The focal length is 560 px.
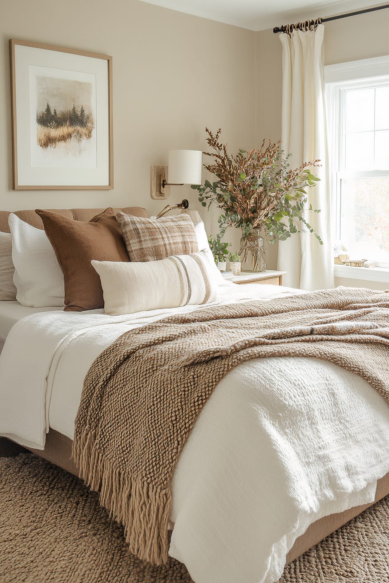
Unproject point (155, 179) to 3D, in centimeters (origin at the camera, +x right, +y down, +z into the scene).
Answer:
(-28, -80, 403)

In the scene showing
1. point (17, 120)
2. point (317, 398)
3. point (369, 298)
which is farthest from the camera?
point (17, 120)

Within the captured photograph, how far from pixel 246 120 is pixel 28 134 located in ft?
6.73

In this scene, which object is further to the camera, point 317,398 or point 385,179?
point 385,179

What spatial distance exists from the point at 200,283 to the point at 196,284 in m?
0.03

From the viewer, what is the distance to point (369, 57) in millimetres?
3956

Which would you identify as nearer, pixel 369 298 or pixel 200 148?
pixel 369 298

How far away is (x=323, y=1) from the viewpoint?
3983 millimetres

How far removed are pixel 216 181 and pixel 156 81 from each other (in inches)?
35.9

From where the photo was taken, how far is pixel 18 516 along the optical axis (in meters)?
2.09

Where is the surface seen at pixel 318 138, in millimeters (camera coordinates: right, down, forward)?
(921, -1143, 4182)

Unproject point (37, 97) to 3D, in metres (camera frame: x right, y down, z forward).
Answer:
(-0.93, -1.15, 3.33)

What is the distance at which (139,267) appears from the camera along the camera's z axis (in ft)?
8.55

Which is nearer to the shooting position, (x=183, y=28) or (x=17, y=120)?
(x=17, y=120)

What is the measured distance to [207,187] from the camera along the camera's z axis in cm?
427

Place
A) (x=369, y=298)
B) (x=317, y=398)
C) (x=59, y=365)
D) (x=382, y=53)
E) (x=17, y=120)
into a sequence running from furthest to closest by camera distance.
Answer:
(x=382, y=53)
(x=17, y=120)
(x=369, y=298)
(x=59, y=365)
(x=317, y=398)

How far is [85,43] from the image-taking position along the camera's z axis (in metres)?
3.56

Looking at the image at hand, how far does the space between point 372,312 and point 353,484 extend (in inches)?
36.6

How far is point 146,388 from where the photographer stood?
1.74 m

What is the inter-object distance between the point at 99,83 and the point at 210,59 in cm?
110

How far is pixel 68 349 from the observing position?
2.14 metres

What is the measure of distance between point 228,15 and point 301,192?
149 centimetres

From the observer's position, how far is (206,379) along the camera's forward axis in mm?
1629
